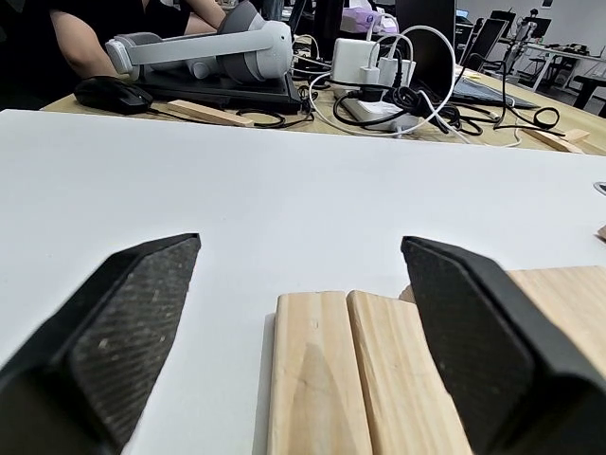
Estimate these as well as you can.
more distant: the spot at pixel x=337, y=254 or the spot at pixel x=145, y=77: spot at pixel x=145, y=77
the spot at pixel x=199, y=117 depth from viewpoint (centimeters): 39.9
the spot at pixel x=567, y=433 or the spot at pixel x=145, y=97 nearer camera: spot at pixel x=567, y=433
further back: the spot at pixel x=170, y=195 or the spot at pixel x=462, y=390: spot at pixel x=170, y=195
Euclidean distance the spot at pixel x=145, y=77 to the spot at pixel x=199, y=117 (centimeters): 14.1
